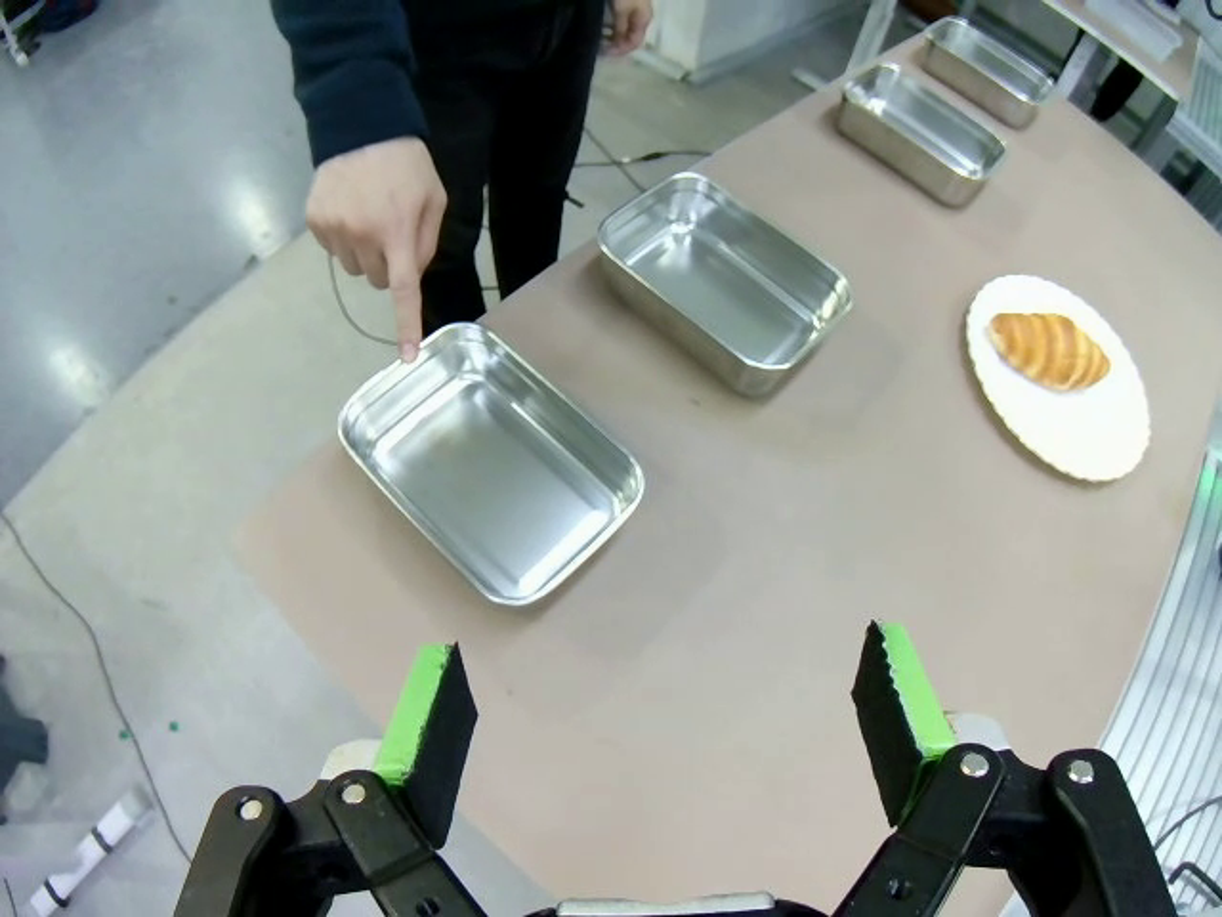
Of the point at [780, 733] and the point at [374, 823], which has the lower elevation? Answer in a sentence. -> It's the point at [780, 733].
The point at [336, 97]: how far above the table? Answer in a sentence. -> Its height is 0.172 m.
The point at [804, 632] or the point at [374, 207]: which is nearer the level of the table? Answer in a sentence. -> The point at [804, 632] is lower.
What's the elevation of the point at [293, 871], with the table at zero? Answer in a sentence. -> It's 0.340 m up.
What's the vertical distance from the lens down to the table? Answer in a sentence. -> The camera is at 0.445 m.
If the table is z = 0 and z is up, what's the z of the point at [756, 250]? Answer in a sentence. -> Its height is 0.023 m.
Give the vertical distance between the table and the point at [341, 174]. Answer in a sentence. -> It's 0.139 m up.
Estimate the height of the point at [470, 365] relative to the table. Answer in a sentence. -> It's 0.020 m up.
